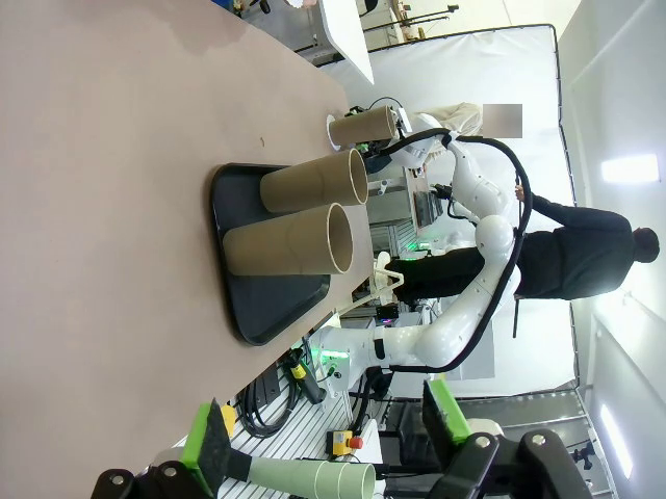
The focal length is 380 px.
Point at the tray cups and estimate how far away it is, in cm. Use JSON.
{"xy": [311, 185], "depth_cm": 53.1}
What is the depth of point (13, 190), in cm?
21.3
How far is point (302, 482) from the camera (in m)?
0.620
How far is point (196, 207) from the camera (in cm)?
43.5
